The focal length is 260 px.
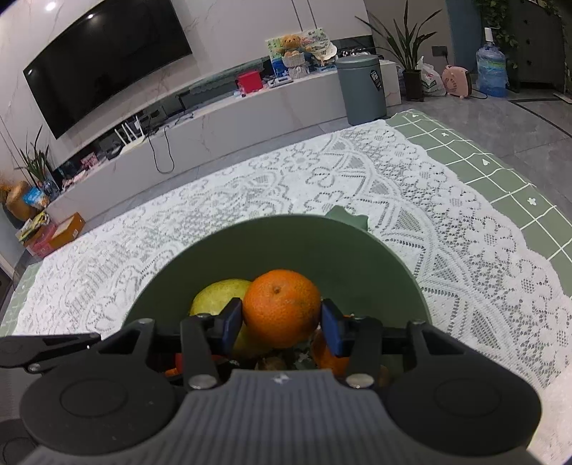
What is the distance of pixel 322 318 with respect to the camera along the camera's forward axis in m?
0.129

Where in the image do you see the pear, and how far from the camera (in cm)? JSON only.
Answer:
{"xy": [215, 297], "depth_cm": 18.7}

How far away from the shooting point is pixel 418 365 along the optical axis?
0.198 ft

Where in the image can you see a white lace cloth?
(322, 186)

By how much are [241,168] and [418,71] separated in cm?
172.5

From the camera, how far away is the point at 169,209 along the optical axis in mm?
444

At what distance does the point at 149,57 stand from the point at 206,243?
1.732 m

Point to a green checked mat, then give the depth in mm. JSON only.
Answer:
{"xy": [471, 156], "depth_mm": 314}

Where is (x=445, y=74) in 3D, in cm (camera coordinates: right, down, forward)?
(121.4, -123.0, 141.9)

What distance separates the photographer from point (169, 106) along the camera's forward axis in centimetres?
159.0

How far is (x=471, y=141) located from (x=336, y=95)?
1.334m

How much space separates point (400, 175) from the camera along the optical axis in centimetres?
32.7

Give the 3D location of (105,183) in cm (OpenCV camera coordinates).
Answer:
(-124.7, -40.4, 156.7)

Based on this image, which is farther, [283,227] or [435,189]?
[435,189]

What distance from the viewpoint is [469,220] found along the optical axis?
0.238 metres

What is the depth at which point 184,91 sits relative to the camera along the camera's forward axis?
1551 mm

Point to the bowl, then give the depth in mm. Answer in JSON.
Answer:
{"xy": [286, 243], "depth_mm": 206}

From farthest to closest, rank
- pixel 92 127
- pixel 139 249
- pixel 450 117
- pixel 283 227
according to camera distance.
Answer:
1. pixel 92 127
2. pixel 450 117
3. pixel 139 249
4. pixel 283 227

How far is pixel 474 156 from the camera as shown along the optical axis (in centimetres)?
31.2

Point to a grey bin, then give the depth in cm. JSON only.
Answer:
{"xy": [361, 89], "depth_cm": 125.0}

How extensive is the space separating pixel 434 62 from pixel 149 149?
224.3 centimetres

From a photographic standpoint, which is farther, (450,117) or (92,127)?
(92,127)
